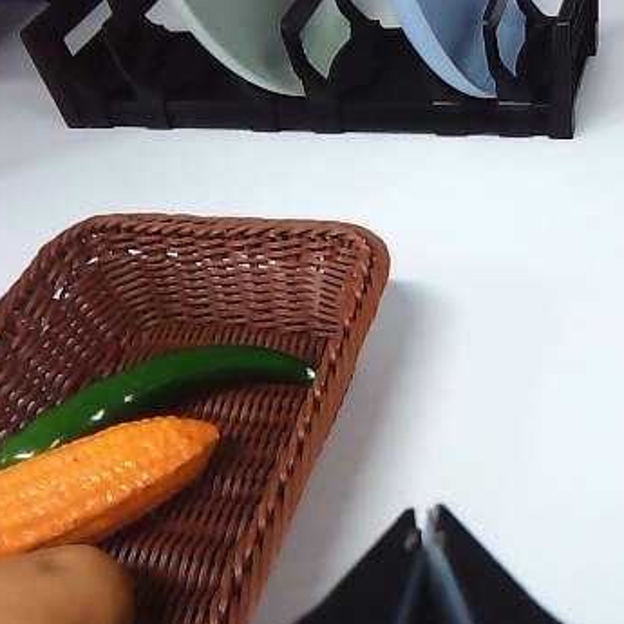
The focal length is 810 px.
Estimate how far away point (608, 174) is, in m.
0.528
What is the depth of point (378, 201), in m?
0.545
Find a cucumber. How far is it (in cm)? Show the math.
Location: (156, 395)
Endpoints: (22, 427), (289, 354)
Apparent size = √((289 − 22)² + (427 − 354)²) = 277 px
Physical size ≈ 12.7 cm
Distance = focal length × physical size ÷ apparent size = 810 × 12.7 ÷ 277 = 37.1 cm
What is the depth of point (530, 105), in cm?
55.4
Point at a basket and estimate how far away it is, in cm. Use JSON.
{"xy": [301, 266], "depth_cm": 42.8}
